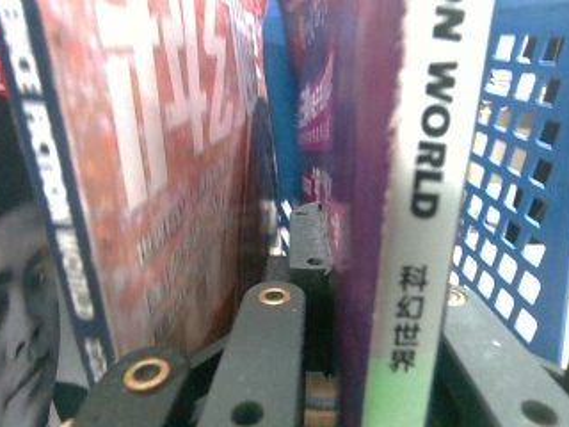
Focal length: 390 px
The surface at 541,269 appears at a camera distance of 18 centimetres.
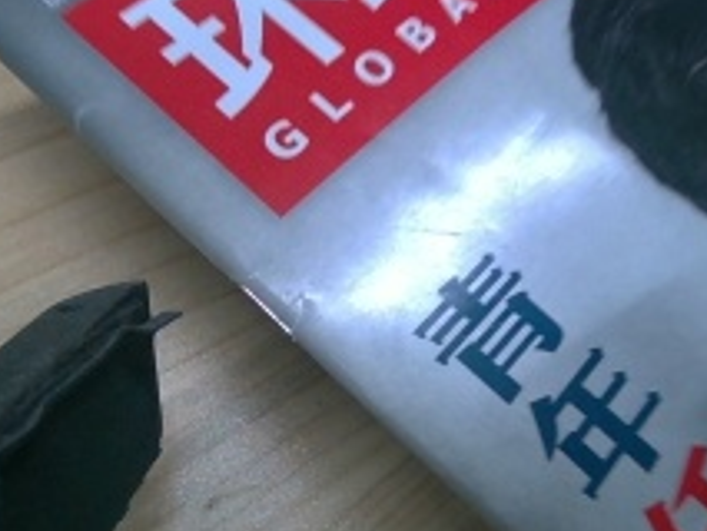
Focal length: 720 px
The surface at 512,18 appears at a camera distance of 12 centimetres.
